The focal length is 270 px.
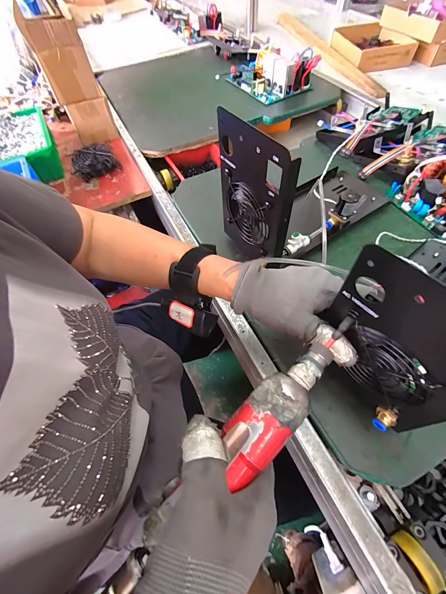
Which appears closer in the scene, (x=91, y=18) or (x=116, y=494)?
(x=116, y=494)

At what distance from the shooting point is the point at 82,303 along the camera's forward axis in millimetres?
245

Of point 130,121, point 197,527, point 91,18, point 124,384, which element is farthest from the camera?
point 91,18

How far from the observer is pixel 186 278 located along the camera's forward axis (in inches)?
11.54

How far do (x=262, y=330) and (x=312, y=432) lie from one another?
13.6 centimetres

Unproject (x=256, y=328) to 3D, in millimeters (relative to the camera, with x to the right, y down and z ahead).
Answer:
(47, 44, 382)

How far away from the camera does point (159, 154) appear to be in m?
0.64

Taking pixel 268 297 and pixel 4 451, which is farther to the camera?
pixel 268 297

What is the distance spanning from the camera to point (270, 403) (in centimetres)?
19.9

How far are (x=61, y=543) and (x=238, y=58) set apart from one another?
1152 millimetres

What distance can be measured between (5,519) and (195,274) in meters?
0.22

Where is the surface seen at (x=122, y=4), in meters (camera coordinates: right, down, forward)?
(-0.580, -1.693, 1.542)

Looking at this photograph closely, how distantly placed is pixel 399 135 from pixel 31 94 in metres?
0.95

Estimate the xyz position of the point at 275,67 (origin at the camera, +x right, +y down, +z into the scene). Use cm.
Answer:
(13.9, -60.8, 71.3)

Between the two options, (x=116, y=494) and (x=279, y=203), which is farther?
(x=279, y=203)

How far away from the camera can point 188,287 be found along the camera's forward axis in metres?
0.30

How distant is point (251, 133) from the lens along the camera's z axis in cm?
27.8

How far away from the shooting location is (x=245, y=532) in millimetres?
165

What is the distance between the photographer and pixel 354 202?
0.41 m

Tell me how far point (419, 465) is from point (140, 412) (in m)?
0.30

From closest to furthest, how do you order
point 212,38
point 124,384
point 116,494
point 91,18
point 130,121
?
1. point 116,494
2. point 124,384
3. point 130,121
4. point 212,38
5. point 91,18

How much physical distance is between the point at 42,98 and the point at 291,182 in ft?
2.79

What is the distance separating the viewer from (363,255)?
193 mm
